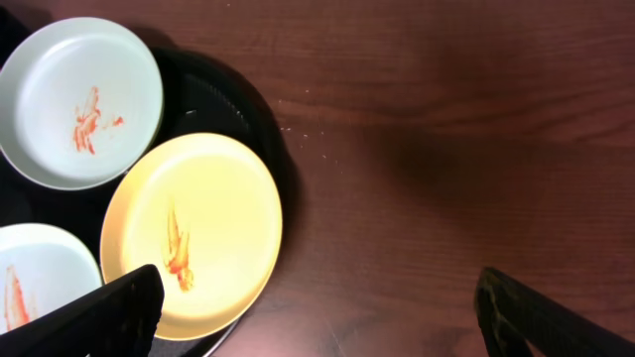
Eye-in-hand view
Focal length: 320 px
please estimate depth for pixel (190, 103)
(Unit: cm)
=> 35.1
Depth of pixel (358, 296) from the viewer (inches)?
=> 11.5
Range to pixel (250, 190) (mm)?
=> 302
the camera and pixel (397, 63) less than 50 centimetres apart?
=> yes
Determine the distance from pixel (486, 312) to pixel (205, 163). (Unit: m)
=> 0.279
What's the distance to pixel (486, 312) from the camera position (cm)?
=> 9.0
